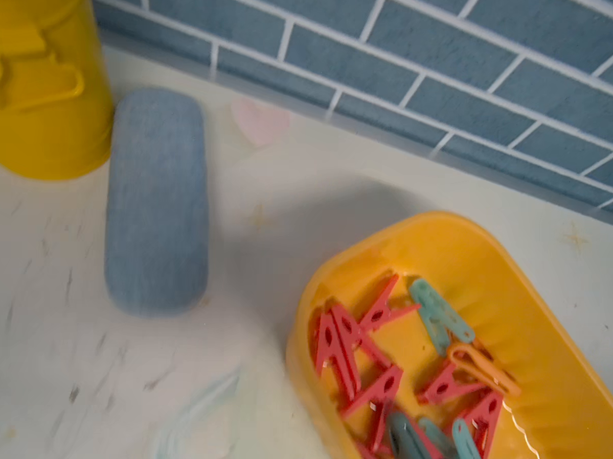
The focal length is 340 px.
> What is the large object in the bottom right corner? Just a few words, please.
an orange-yellow plastic basket
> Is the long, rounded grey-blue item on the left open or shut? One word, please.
Shut
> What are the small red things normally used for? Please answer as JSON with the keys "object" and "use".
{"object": "clothespins", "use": "clipping laundry to a line to dry"}
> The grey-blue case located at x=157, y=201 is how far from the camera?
Somewhere near 212 mm.
